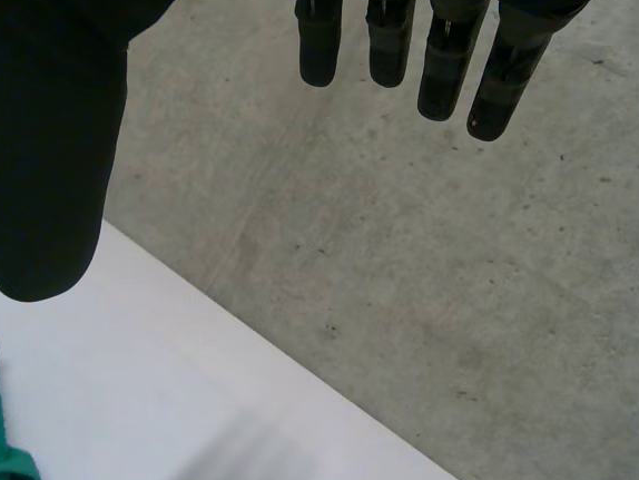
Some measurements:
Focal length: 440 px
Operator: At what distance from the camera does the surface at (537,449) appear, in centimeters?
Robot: The depth is 60.3 cm.
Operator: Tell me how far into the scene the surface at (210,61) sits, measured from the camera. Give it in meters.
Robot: The surface at (210,61) sits about 0.696 m away.
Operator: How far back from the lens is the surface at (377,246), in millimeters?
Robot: It's roughly 643 mm from the lens.
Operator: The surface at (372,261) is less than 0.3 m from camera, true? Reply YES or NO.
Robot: NO
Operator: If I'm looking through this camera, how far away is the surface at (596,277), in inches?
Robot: It's roughly 22.6 in from the lens.
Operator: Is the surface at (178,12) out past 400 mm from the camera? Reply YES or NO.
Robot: YES
